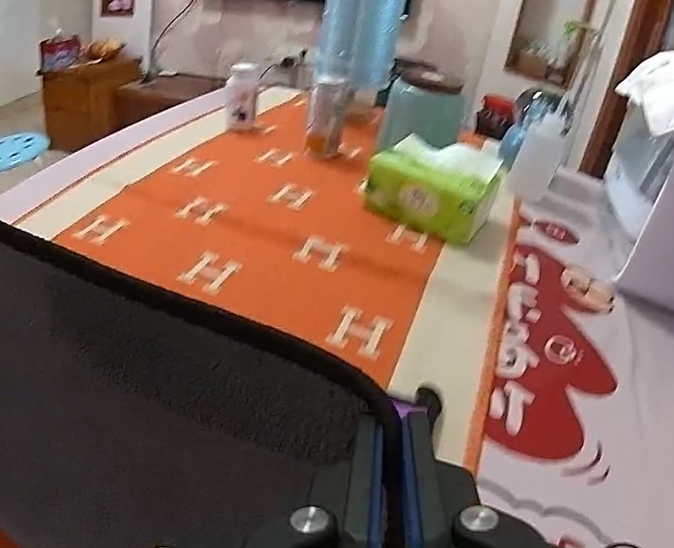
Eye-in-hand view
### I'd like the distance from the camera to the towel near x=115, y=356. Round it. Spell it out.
Sixteen centimetres.

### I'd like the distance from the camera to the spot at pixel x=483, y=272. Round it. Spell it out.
Forty-eight centimetres.

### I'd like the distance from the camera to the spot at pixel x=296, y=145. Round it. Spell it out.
Sixty-nine centimetres.

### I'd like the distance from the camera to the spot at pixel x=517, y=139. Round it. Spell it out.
Seventy centimetres.

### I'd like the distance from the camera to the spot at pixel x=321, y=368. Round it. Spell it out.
Thirteen centimetres.

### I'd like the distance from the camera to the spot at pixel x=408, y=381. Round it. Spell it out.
Thirty-five centimetres.

